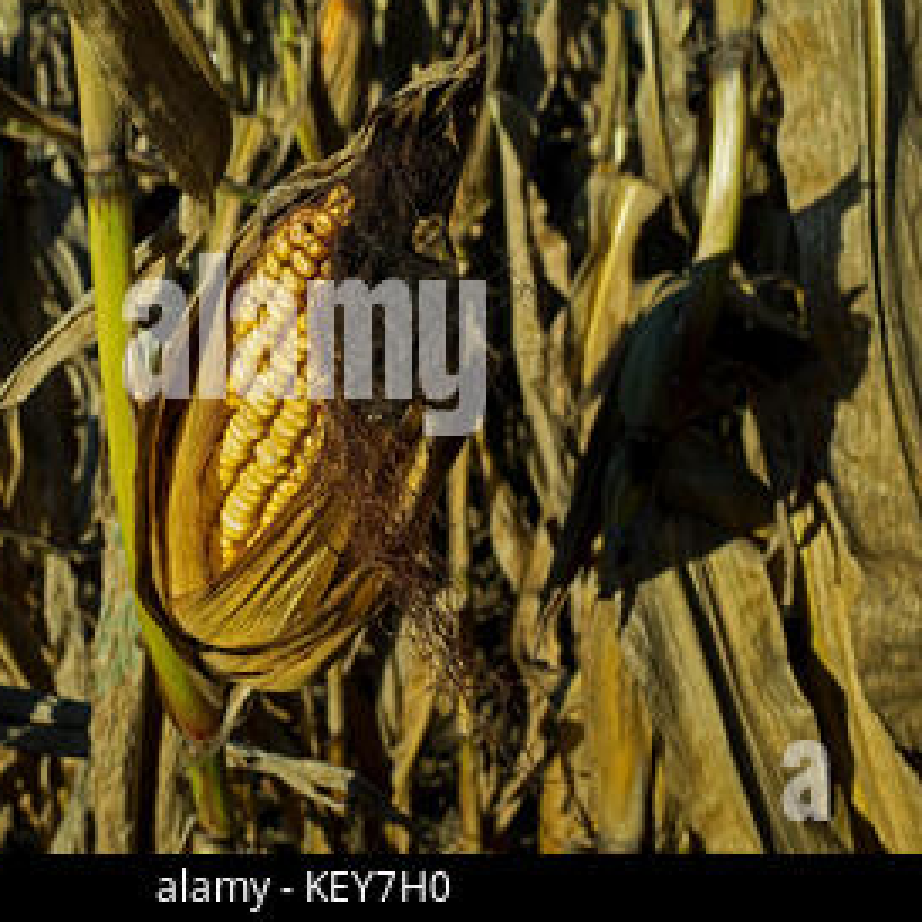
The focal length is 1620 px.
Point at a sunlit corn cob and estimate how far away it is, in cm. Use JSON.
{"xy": [292, 447], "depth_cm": 59.8}
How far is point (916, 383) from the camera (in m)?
0.730
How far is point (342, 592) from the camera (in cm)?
63.9
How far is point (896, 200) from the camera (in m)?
0.721
